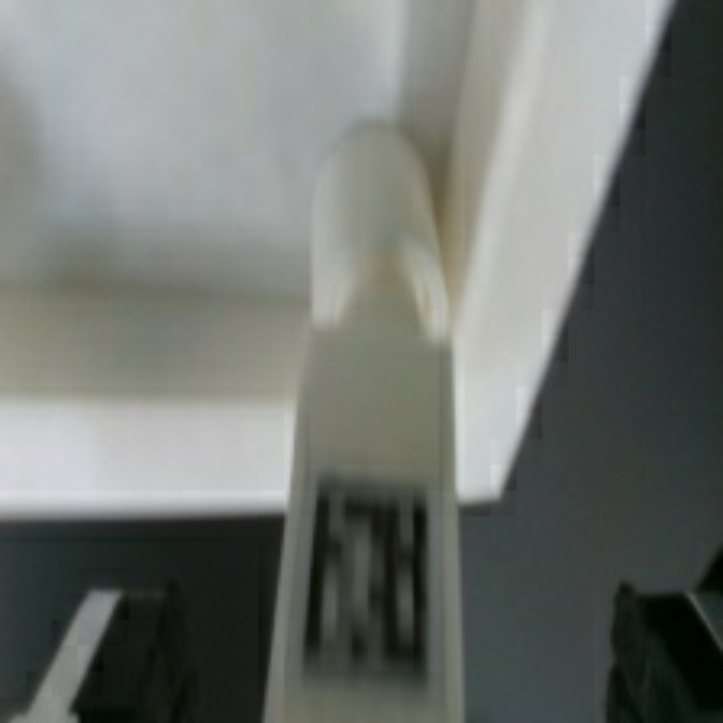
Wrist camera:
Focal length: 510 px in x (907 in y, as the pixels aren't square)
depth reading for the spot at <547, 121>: 4 inches.
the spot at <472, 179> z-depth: 5 inches.
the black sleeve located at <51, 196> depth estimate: Not visible.
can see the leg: Yes.
